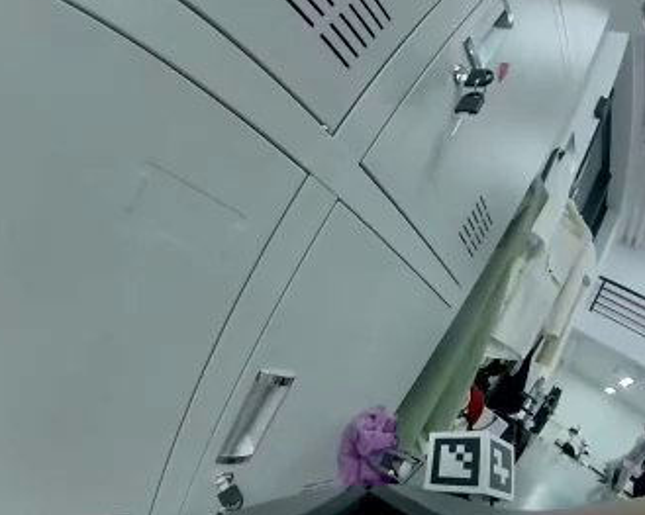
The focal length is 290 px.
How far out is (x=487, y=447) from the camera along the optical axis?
0.718 ft

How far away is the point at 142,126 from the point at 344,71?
0.420 feet

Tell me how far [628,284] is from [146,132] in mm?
6881

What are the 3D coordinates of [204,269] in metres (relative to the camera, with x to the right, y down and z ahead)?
(-0.072, 0.005, 0.182)

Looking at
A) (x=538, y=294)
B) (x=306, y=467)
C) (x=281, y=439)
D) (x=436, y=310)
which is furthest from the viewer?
(x=538, y=294)

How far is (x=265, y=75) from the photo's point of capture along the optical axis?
0.17 metres

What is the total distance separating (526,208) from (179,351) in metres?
1.07

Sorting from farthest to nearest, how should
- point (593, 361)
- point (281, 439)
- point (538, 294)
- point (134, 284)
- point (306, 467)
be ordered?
1. point (593, 361)
2. point (538, 294)
3. point (306, 467)
4. point (281, 439)
5. point (134, 284)

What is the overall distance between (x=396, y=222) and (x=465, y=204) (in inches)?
4.67

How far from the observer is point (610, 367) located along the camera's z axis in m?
3.86

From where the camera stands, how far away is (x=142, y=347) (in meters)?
0.17

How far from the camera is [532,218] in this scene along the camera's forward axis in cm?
90.4

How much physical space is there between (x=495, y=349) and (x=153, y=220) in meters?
1.23

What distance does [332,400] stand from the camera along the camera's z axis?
0.971 ft

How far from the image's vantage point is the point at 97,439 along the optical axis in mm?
156

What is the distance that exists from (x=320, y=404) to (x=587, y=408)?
22.943 ft

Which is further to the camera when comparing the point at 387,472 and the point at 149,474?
the point at 387,472

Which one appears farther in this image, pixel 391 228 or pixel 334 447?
pixel 334 447

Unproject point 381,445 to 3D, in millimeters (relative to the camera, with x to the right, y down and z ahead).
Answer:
(69, 229, 308)

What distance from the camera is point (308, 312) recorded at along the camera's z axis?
0.789ft

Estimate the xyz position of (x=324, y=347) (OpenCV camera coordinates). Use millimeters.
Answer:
(1, 82, 264)

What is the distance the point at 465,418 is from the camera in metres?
1.05

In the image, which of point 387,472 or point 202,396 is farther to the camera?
point 387,472
